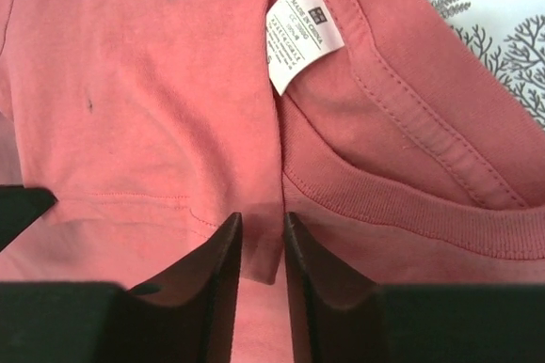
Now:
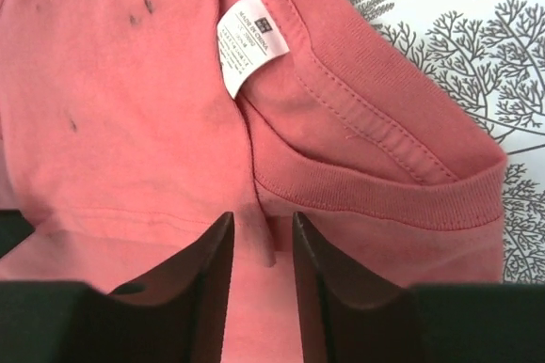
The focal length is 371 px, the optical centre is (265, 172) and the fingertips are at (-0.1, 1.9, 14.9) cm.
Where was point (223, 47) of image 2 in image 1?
[272, 39]
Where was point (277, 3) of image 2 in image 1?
out of view
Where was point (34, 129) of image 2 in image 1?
[48, 110]
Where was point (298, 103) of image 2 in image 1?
[354, 106]
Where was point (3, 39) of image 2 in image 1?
[21, 11]
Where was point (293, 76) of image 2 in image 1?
[349, 75]
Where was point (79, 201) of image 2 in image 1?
[95, 188]
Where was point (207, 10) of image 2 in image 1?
out of view
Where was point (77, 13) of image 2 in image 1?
out of view
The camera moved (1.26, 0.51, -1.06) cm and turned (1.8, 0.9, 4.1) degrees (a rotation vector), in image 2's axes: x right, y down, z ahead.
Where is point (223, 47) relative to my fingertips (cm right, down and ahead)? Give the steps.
Same point in image 1: (272, 39)
Lens distortion: small
With the camera's turn undone = (272, 39) rotated by (-1.8, -0.9, -4.1) degrees = (257, 52)
Parallax in x = 257 − 223 = 34 px
Pixels from centre = 257 − 265 = -8 px
Depth = (focal length × move right − pixels from centre × move ahead) ÷ parallax = (371 × 1.26 − (-8) × (-1.06)) ÷ 34 = (467.46 − 8.48) ÷ 34 = 458.98 ÷ 34 = 13.5 cm
Right of the camera = (x − centre x) × depth ÷ focal length = (223 − 265) × 13.5 ÷ 371 = -1.5 cm
Down from the camera = (y − centre y) × depth ÷ focal length = (47 − 172) × 13.5 ÷ 371 = -4.5 cm
Offset = (right, down, depth) − fingertips = (-1.5, -4.5, 13.5) − (-0.1, 1.9, 14.9) = (-1.4, -6.4, -1.4) cm
Between the fingers? no
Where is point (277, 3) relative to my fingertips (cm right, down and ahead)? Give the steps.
Same point in image 1: out of view, so can't triangulate
Depth by eye ≈ 13.2 cm
Right of the camera = (x − centre x) × depth ÷ focal length = (277 − 265) × 13.2 ÷ 371 = 0.4 cm
Down from the camera = (y − centre y) × depth ÷ focal length = (3 − 172) × 13.2 ÷ 371 = -6.0 cm
Offset = (right, down, depth) − fingertips = (0.4, -6.0, 13.2) − (-0.1, 1.9, 14.9) = (0.5, -7.9, -1.7) cm
Between the fingers? no
